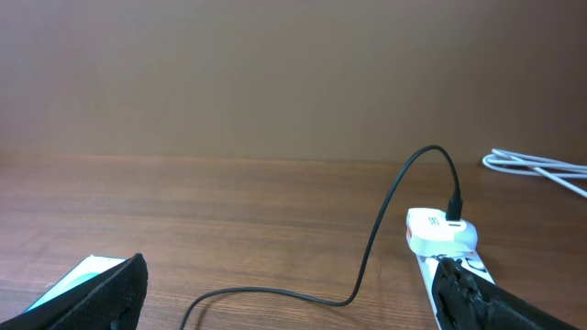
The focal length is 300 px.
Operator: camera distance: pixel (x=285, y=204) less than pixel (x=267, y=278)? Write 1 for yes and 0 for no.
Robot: 0
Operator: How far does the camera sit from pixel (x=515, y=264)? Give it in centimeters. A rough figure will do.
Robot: Estimated at 35 cm.
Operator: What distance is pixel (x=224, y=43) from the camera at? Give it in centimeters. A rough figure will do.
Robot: Somewhere near 56 cm.
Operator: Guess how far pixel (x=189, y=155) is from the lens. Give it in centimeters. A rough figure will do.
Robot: About 67 cm from the camera.
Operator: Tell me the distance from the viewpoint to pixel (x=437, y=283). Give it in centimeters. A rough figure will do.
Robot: I'd say 9 cm.
